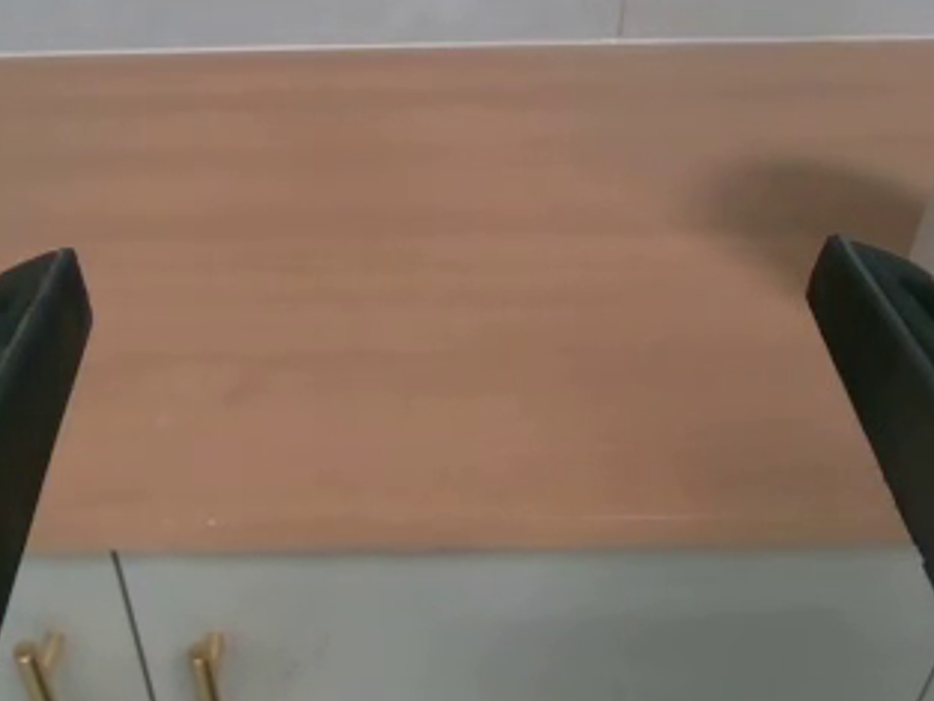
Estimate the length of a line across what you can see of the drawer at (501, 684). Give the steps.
Real span ≈ 36.0 cm
Opposite edges: (157, 686), (924, 682)
Span in pixels = sqrt((924 - 157)^2 + (686 - 682)^2) = 767 px
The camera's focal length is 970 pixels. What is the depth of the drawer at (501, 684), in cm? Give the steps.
Depth = focal length * real span / span in pixels = 970 * 36.0 / 767 = 45.5 cm
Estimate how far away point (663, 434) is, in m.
0.408
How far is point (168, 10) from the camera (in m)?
0.833
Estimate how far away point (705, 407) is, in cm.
42.3
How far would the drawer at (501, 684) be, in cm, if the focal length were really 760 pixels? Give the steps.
Depth = focal length * real span / span in pixels = 760 * 36.0 / 767 = 35.7 cm
